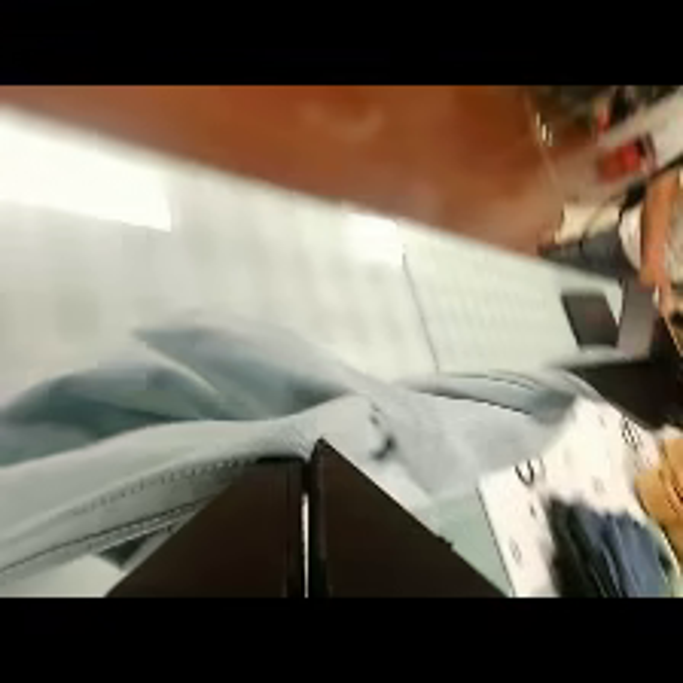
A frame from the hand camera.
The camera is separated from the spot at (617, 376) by 1478 millimeters.
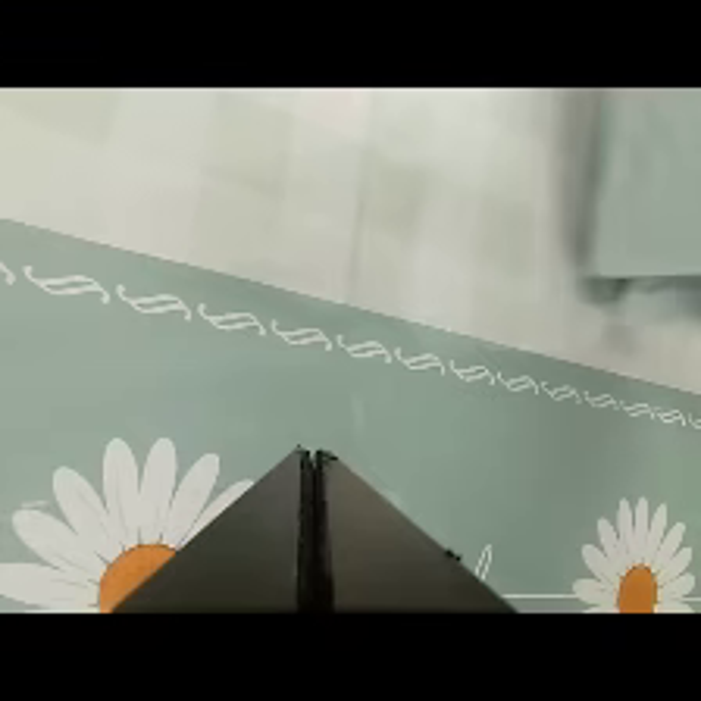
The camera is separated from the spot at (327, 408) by 338 millimeters.
